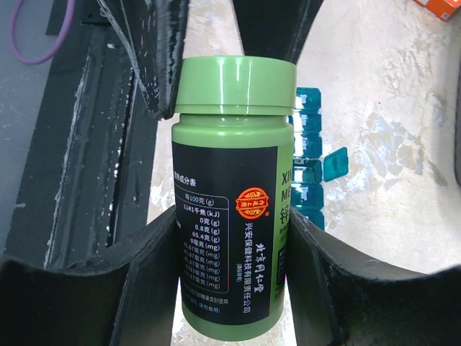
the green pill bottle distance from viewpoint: 3.7 inches
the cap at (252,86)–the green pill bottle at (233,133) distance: 0.6 inches
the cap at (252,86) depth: 3.6 inches
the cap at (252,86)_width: 0.7 inches
